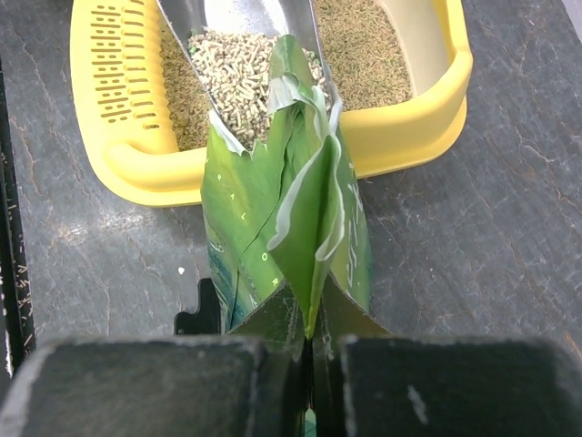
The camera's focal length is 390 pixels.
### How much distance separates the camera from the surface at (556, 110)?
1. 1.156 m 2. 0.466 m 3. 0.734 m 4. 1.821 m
2

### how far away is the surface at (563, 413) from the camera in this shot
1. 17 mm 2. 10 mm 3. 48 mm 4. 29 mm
4

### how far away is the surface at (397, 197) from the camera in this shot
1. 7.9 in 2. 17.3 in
2

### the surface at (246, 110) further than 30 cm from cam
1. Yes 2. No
2

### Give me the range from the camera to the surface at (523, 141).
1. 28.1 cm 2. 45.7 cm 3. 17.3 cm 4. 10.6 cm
2

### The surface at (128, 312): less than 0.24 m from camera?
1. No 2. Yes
1

